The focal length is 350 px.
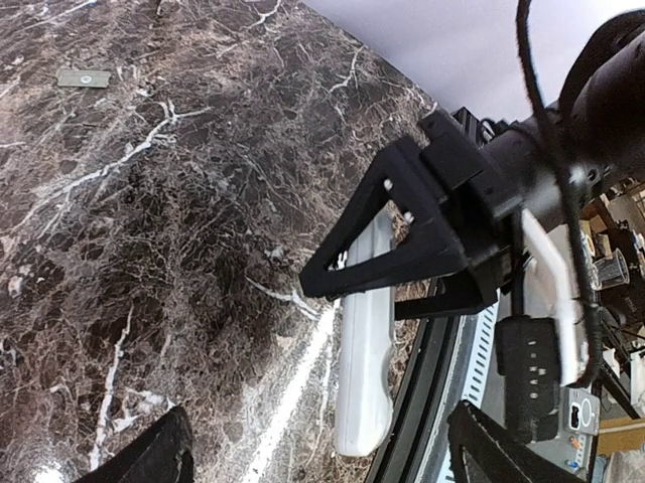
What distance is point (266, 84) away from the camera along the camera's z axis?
388mm

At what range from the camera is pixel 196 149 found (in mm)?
309

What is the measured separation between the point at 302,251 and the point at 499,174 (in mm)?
220

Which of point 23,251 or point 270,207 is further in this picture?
point 270,207

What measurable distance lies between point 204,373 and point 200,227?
0.394ft

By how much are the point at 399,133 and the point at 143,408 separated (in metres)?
0.455

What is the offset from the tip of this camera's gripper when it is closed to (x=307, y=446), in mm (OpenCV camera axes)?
(-8, 112, 157)

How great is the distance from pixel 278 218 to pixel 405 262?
0.199 metres

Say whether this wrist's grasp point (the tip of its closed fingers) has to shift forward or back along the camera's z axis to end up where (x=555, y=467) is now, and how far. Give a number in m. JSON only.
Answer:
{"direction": "back", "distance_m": 0.042}

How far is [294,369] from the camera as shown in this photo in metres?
0.272

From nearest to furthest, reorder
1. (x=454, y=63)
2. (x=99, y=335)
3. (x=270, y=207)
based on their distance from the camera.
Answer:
1. (x=99, y=335)
2. (x=270, y=207)
3. (x=454, y=63)

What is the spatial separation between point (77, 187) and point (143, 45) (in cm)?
20.4

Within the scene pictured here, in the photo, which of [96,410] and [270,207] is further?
[270,207]

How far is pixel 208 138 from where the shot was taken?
32.0 cm

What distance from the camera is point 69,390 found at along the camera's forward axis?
0.185 meters

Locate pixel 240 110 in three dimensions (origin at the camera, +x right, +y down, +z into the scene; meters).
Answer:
(-0.081, -0.145, 0.353)

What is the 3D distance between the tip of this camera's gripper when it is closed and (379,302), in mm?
77

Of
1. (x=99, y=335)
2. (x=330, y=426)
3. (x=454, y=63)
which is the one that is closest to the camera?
(x=99, y=335)

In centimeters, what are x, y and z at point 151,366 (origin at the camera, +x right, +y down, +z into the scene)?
(-11.8, 9.0, 22.1)

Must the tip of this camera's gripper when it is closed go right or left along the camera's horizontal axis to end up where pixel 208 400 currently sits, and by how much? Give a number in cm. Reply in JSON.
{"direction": "left", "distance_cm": 8.1}

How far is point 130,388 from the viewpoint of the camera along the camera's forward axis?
0.208m

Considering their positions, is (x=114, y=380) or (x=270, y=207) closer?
(x=114, y=380)

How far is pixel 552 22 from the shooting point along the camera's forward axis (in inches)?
16.65

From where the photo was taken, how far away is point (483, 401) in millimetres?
349

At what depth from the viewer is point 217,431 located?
0.734 ft

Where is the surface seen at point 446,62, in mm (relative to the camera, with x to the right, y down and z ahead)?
(260, -352, 580)

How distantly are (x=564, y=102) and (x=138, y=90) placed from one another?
1.187 ft
